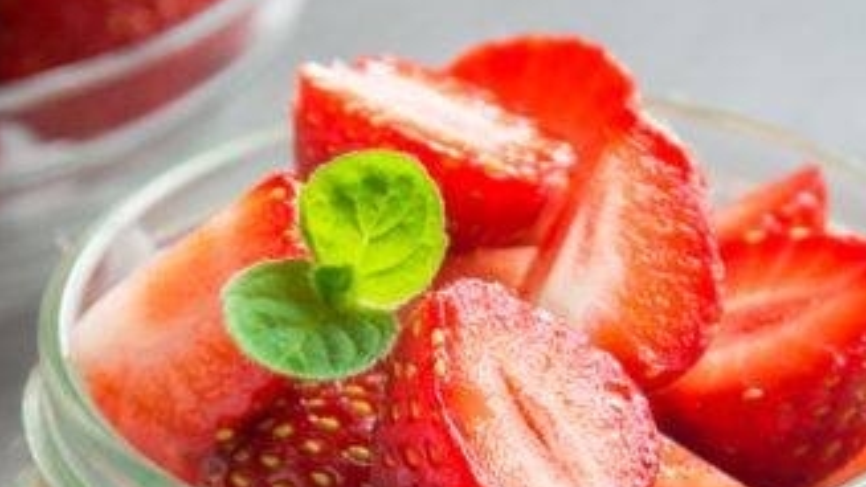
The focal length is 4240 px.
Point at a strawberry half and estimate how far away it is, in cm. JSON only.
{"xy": [186, 334], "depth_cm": 37.4}
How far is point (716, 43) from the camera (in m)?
0.56
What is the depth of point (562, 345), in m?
0.36
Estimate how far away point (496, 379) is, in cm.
35.7
